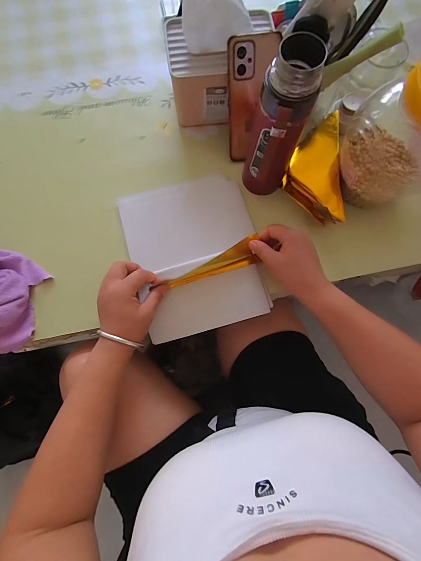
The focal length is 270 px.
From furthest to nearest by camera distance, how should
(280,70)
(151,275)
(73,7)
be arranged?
(73,7), (151,275), (280,70)

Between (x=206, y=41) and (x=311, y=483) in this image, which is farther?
(x=206, y=41)

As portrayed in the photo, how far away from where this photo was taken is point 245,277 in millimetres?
433

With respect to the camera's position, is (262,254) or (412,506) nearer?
(412,506)

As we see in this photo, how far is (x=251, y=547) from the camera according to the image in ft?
0.652

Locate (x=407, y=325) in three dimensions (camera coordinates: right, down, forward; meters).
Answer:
(0.676, 0.154, 0.931)

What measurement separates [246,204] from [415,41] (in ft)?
1.594

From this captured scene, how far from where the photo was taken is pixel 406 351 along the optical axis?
31.4 cm

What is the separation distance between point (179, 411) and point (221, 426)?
0.251 ft

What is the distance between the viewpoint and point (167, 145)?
19.40 inches

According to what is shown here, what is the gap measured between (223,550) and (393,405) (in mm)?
248

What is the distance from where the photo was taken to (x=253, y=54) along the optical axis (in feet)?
1.238

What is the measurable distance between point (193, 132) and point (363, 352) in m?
0.449

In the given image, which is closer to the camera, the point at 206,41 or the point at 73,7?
the point at 206,41

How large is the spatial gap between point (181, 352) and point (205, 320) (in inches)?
12.40

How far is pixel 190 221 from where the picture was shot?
454 millimetres

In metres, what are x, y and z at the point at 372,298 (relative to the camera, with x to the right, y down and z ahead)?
(0.572, 0.063, 0.960)

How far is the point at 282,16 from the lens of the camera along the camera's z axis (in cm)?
44.4

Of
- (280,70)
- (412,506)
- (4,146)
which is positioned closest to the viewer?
(412,506)

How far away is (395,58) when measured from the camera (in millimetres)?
457

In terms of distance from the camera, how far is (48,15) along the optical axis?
0.539 metres

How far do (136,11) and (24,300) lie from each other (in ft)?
1.949

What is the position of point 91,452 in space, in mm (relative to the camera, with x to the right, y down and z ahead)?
(-142, 204, 322)
